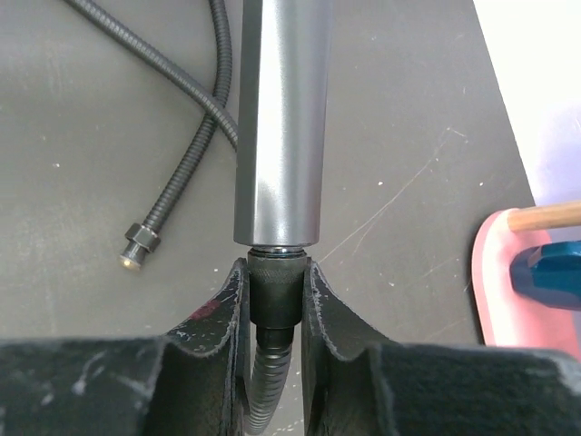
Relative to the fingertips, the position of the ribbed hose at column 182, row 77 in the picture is higher.
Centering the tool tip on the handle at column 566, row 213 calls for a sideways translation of 318 mm to the right.
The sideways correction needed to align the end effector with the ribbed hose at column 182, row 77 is 87 mm to the left.
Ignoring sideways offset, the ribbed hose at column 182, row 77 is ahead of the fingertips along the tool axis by 205 mm.
